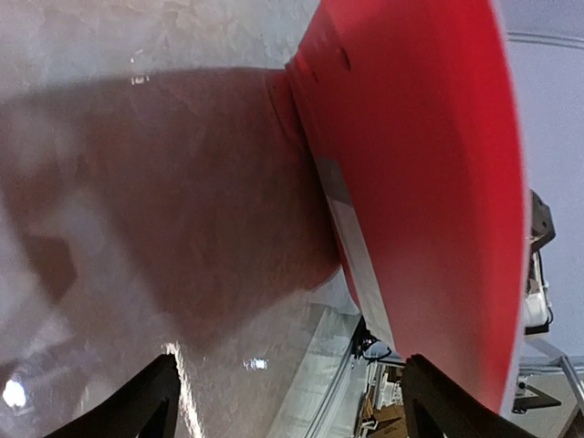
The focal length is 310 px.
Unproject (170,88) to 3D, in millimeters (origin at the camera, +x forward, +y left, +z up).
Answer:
(150, 65, 68)

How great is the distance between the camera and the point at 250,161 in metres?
0.232

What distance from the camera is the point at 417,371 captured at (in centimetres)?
8.2

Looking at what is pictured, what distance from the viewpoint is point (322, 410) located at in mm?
456

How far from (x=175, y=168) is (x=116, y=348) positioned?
0.098m

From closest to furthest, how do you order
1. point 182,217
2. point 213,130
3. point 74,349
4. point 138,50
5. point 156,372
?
point 156,372 < point 74,349 < point 138,50 < point 182,217 < point 213,130

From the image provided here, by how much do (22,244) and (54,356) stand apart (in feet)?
0.155

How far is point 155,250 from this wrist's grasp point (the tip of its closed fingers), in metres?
0.096

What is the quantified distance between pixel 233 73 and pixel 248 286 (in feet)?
0.525

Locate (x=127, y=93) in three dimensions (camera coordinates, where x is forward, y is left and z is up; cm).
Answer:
(12.5, 7.7, 5.7)

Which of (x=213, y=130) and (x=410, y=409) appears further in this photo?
(x=213, y=130)

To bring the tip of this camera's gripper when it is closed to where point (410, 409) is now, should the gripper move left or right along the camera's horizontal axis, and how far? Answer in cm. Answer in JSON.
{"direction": "right", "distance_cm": 3.9}

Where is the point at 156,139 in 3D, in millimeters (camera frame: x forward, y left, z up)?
(146, 68, 39)

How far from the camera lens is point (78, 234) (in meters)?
0.107

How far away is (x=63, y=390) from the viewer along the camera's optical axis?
0.303ft

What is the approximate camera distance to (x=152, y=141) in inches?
5.64

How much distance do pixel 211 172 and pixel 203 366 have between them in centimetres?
12.7

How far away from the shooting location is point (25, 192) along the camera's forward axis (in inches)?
3.31

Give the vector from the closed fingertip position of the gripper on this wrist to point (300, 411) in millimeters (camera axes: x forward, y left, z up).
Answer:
(266, -14, -211)

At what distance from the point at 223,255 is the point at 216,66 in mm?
127

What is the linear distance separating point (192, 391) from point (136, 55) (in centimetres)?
19.8

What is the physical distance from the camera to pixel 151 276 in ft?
0.477

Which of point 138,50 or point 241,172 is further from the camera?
point 241,172

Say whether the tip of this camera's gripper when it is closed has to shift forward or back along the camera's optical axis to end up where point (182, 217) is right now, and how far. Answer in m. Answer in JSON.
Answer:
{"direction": "forward", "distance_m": 0.075}

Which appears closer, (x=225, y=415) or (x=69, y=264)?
(x=69, y=264)

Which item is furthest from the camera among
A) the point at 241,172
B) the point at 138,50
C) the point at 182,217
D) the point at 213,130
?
the point at 241,172

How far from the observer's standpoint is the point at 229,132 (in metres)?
0.205
